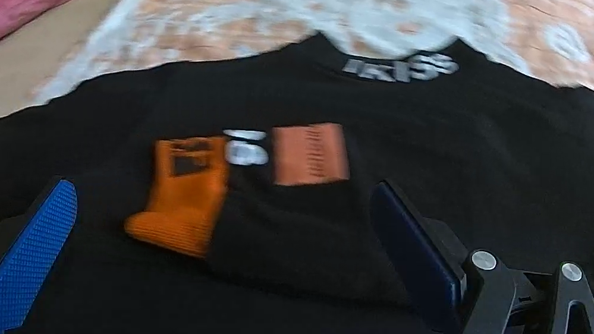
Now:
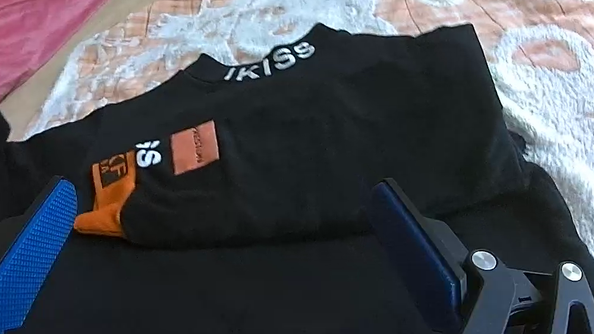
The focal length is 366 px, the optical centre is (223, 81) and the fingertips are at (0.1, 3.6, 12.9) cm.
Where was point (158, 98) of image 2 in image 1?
[254, 71]
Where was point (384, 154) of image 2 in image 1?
[530, 220]
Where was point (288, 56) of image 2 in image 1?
[427, 66]
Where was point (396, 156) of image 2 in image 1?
[540, 225]
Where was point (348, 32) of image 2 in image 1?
[486, 58]
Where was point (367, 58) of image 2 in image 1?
[512, 97]
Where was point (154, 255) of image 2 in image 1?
[244, 298]
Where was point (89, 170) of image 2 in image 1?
[150, 145]
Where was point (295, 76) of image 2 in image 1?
[436, 95]
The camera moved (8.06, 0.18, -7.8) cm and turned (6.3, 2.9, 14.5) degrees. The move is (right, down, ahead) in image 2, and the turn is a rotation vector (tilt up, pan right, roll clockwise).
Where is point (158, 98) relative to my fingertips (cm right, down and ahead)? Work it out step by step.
In image 1: (254, 71)
Lens distortion: small
Corrected for the turn = (254, 71) rotated by (-6.3, -2.9, -14.5) degrees = (237, 106)
Shift in x = 237 - 158 = 79 px
Pixels from centre = 237 - 223 = 14 px
Depth = (focal length × move right - pixels from centre × move ahead) / shift = (366 × 8.06 - 14 × (-7.8)) / 79 = (2949.96 - (-109.2)) / 79 = 3059.16 / 79 = 38.7 cm
Right of the camera = (x - centre x) × depth / focal length = (158 - 223) × 38.7 / 366 = -6.9 cm
Down from the camera = (y - centre y) × depth / focal length = (98 - 81) × 38.7 / 366 = 1.8 cm
From the fingertips = (right, down, depth) - fingertips = (-6.9, 1.8, 38.7) - (0.1, 3.6, 12.9) = (-7.0, -1.8, 25.8) cm
Would closing now pinch that exact spot? no
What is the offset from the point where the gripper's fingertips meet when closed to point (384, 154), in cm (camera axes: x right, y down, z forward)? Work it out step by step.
In image 1: (530, 220)
Lens distortion: too large to triangulate
Depth by eye ≈ 22.3 cm
Right of the camera ≈ 10.7 cm
Down from the camera ≈ 4.9 cm
From the fingertips = (right, down, depth) - fingertips = (10.7, 4.9, 22.3) - (0.1, 3.6, 12.9) = (10.6, 1.3, 9.4) cm
Would closing now pinch that exact spot? no
